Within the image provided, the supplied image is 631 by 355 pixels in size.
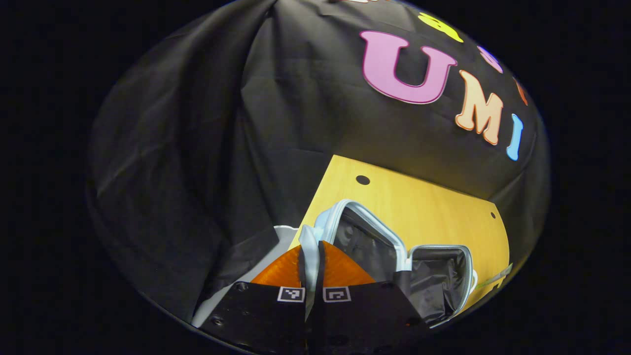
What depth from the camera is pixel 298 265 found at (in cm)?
9.8

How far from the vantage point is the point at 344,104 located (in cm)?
48.6

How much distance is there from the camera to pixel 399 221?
41.5 cm

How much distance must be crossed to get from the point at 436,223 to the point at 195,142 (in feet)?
2.811

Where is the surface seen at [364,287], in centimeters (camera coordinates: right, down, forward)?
(2.6, 6.5, 6.3)

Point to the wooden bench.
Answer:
(424, 207)

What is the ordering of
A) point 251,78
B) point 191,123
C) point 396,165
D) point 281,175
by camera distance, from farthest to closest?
point 281,175
point 396,165
point 251,78
point 191,123

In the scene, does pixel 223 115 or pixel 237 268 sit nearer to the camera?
pixel 223 115

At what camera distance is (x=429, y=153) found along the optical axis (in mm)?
503

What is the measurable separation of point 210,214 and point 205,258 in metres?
0.273

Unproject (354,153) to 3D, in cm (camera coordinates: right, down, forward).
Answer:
(16.3, -12.9, 62.7)

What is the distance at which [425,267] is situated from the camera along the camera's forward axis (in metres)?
0.269

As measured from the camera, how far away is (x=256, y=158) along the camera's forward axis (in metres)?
0.696

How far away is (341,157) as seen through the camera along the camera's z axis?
0.651 meters

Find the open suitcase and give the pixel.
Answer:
(394, 246)

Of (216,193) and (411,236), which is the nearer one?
(411,236)

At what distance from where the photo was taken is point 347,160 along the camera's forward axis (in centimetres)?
63.6

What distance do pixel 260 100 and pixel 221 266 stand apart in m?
0.962

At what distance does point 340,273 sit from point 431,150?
635 mm
